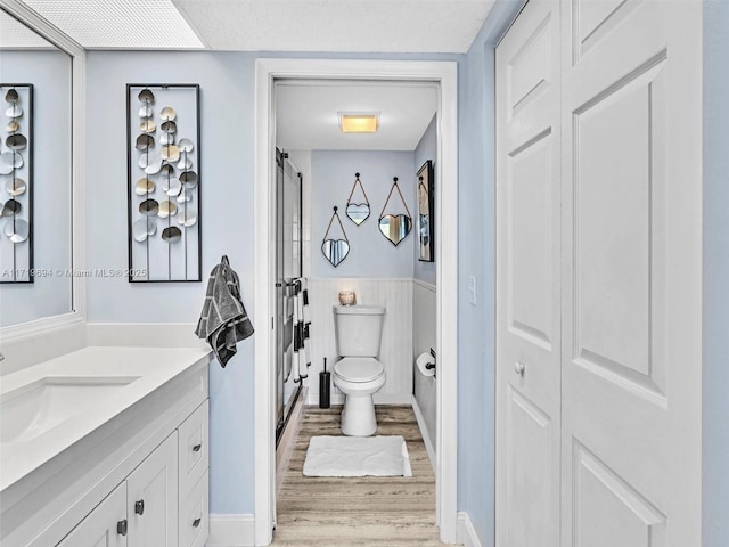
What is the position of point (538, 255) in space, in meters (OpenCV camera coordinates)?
(0.52, -0.05, 1.45)

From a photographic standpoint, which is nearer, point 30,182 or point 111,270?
point 30,182

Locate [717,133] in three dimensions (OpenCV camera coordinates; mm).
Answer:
(533, -211, 730)

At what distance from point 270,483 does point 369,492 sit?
710 millimetres

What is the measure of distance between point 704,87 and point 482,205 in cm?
117

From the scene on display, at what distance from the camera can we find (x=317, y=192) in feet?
13.5

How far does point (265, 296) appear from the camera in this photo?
2.11m

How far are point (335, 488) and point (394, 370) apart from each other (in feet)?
5.19

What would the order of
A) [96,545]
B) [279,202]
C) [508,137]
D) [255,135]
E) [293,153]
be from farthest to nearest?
[293,153], [279,202], [255,135], [508,137], [96,545]

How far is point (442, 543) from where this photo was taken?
218cm

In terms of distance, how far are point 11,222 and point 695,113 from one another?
202 centimetres

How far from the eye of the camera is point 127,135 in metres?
2.10

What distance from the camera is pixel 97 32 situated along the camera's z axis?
6.33ft

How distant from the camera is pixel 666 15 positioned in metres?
0.84

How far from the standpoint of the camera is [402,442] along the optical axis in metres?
3.33

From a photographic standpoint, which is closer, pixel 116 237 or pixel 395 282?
pixel 116 237

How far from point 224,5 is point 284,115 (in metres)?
1.50

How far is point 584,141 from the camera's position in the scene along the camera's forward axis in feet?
3.77

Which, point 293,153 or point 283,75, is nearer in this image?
point 283,75

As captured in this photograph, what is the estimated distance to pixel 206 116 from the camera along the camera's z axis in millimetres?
2111

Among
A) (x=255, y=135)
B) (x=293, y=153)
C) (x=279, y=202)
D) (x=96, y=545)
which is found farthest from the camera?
(x=293, y=153)

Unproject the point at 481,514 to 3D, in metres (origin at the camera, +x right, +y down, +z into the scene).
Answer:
(0.48, 0.98, 1.97)

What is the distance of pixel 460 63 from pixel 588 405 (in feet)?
5.26
